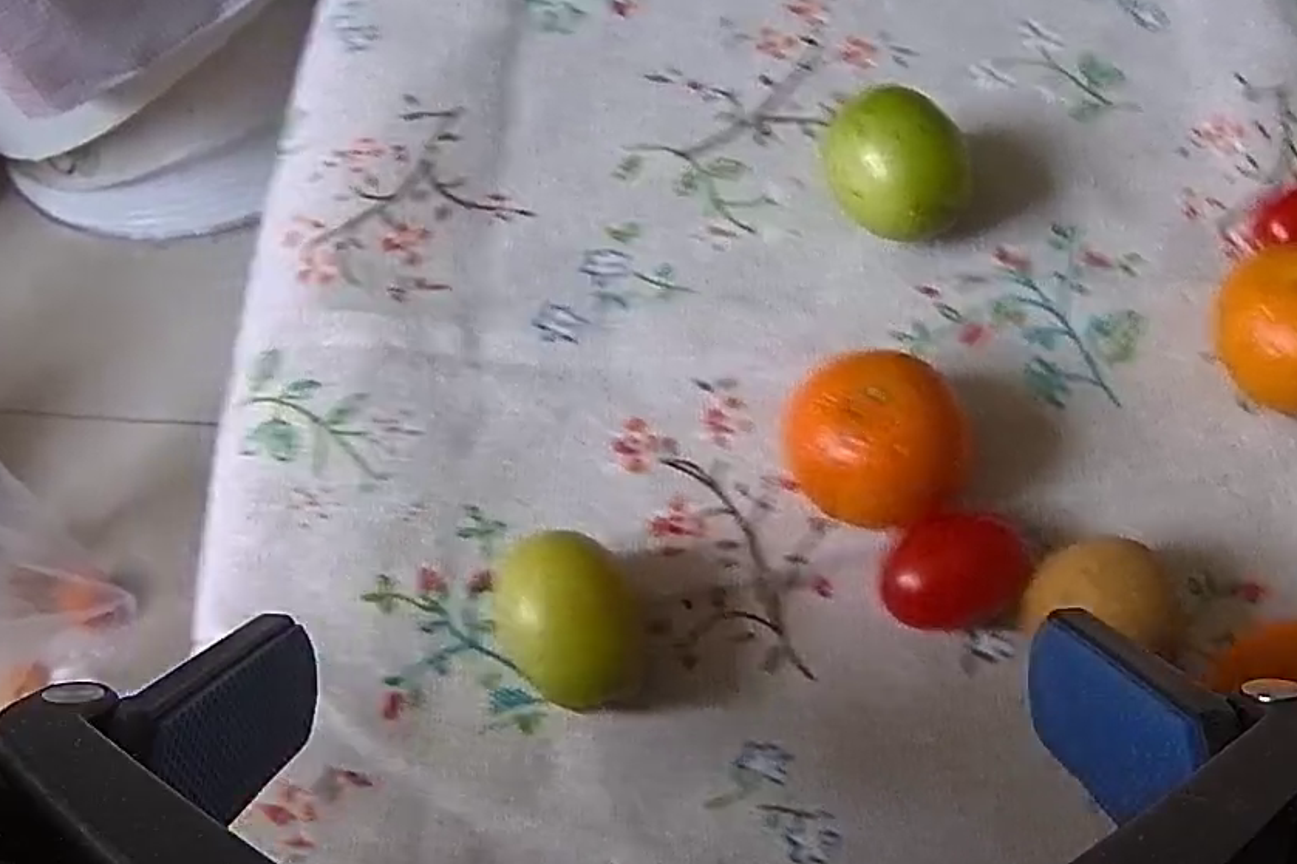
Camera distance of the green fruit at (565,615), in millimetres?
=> 182 mm
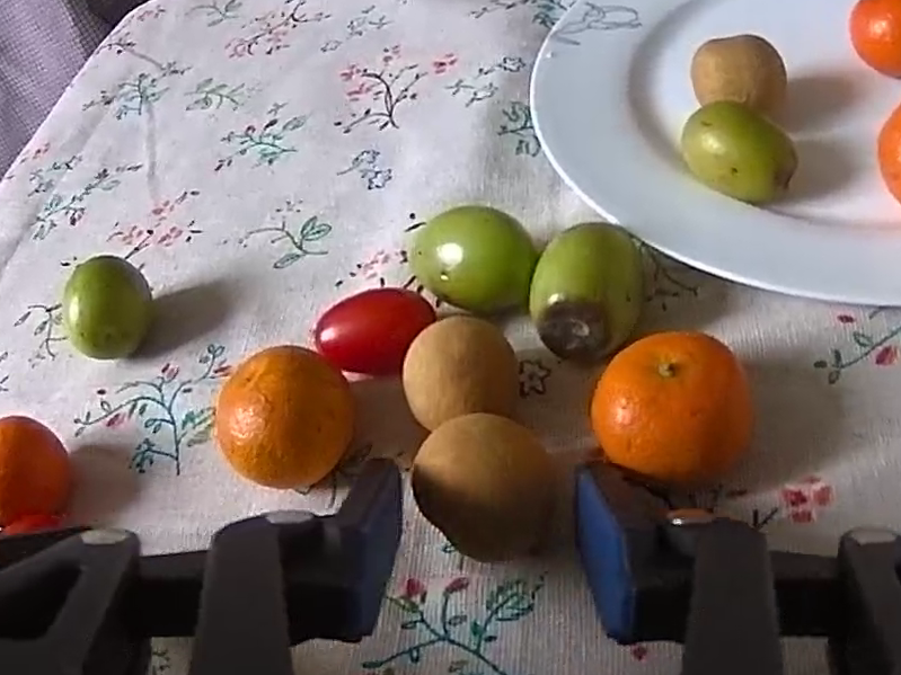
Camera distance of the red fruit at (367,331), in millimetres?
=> 203 mm
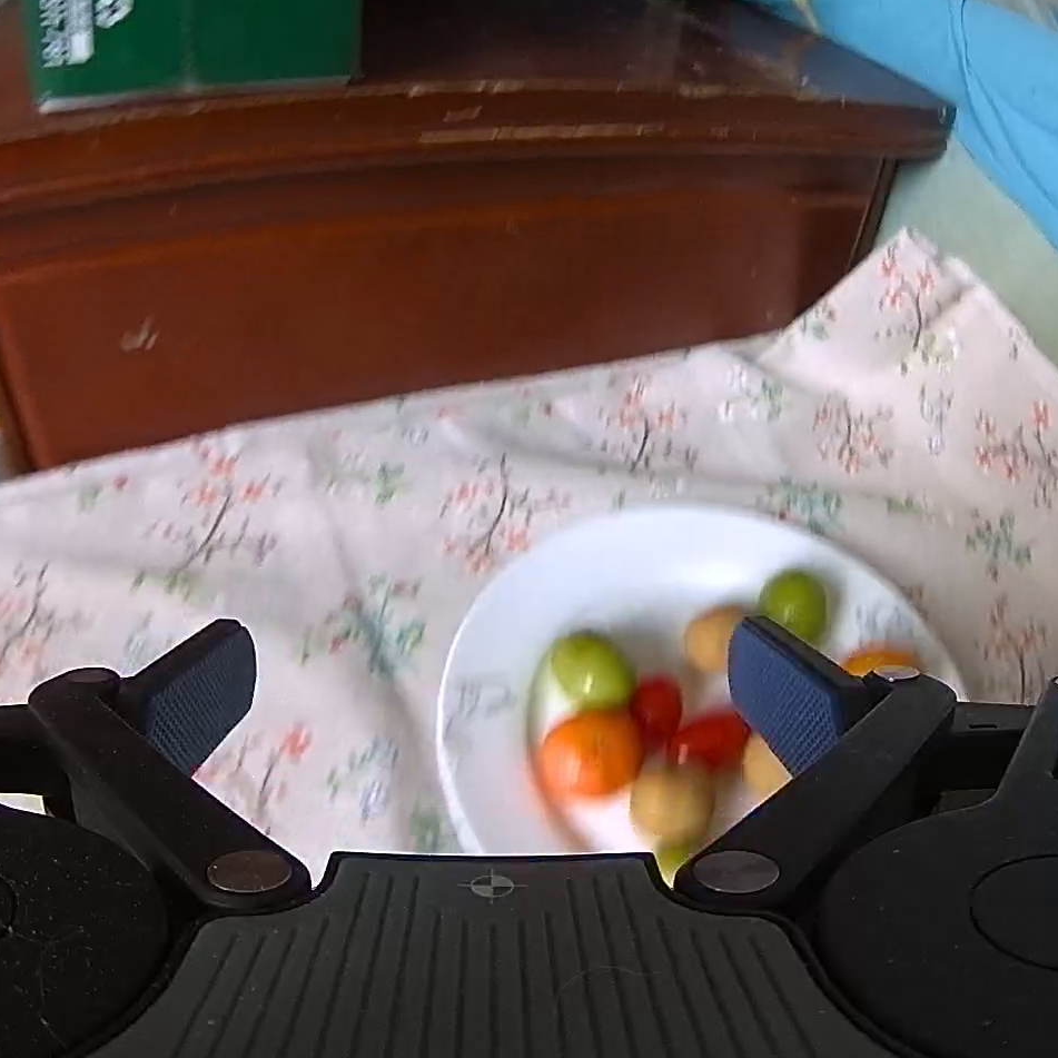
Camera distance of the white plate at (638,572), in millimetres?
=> 325 mm
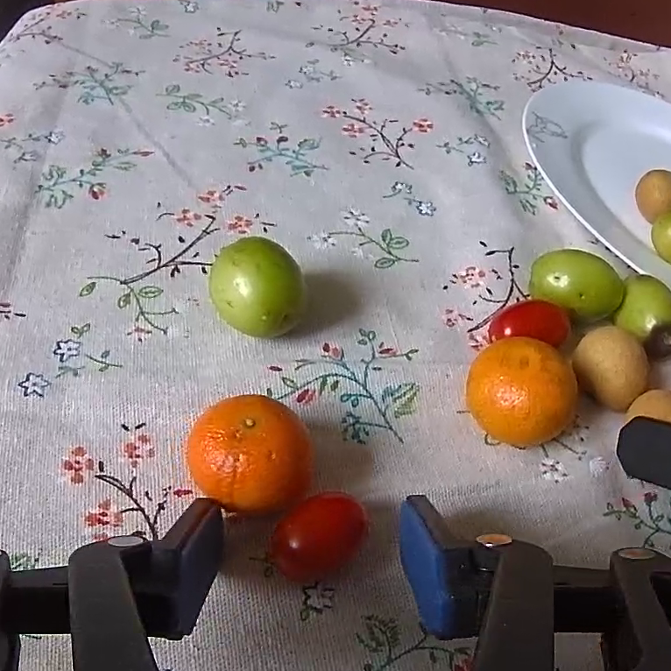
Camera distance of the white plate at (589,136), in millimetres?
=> 321 mm
